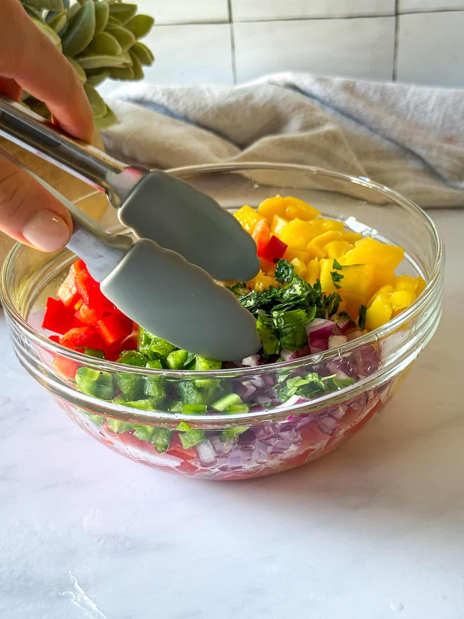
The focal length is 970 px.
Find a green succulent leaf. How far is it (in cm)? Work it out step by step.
Position in the image: (98, 60)
Edges: (74, 58), (123, 62)
Span in pixels = sqrt((123 - 74)**2 + (62 - 58)**2) = 49 px
Real span ~ 3.2 cm
Depth = focal length * real span / span in pixels = 970 * 3.2 / 49 = 63.3 cm
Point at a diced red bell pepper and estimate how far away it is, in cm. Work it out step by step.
Position in the image: (91, 289)
Edges: (74, 262), (104, 312)
Span in pixels = sqrt((104 - 74)**2 + (312 - 262)**2) = 58 px
Real span ~ 3.0 cm
Depth = focal length * real span / span in pixels = 970 * 3.0 / 58 = 50.2 cm
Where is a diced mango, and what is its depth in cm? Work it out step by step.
Position in the image: (374, 253)
Edges: (346, 252), (403, 255)
Span in pixels = sqrt((403 - 346)**2 + (255 - 252)**2) = 57 px
Real span ~ 2.9 cm
Depth = focal length * real span / span in pixels = 970 * 2.9 / 57 = 49.4 cm
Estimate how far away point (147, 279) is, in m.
0.419
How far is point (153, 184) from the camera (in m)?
0.453
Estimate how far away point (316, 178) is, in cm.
59.5
